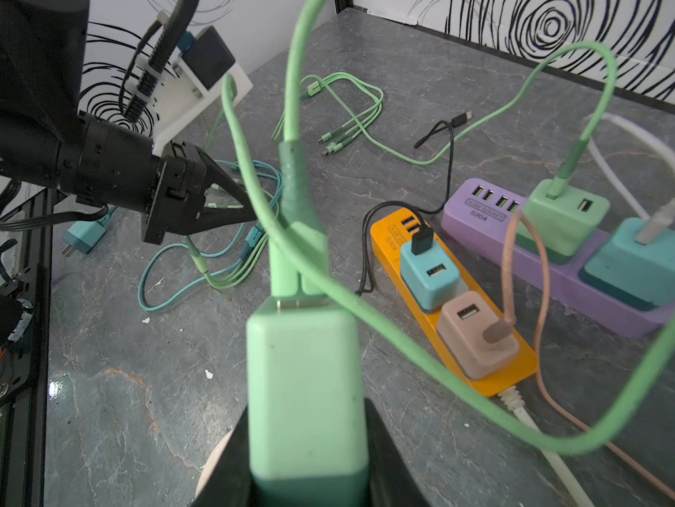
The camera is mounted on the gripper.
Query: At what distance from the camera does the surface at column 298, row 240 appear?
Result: 67 mm
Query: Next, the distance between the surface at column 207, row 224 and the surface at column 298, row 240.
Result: 210 mm
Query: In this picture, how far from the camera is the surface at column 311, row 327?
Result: 61 mm
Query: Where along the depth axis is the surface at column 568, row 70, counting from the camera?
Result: 404 mm
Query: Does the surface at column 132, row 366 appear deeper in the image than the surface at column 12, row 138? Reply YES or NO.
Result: YES
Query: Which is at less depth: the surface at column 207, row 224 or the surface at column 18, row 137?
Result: the surface at column 18, row 137
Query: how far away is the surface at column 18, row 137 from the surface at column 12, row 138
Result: 3 mm
